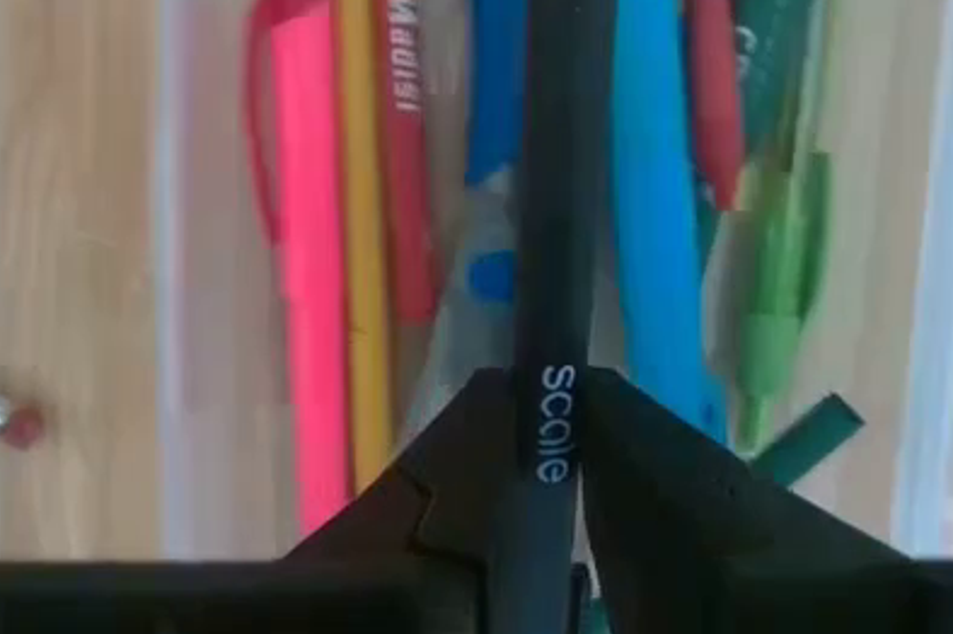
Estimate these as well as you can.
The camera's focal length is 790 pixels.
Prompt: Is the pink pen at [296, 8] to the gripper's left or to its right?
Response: Pretty sure it's left.

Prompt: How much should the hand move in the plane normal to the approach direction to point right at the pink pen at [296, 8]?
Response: You'd move 1.6 in to the left and 1.9 in up.

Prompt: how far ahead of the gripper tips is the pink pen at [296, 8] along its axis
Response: 2.0 in in the pointing direction.

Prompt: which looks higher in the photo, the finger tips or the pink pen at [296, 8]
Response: The pink pen at [296, 8] is higher in the photo.

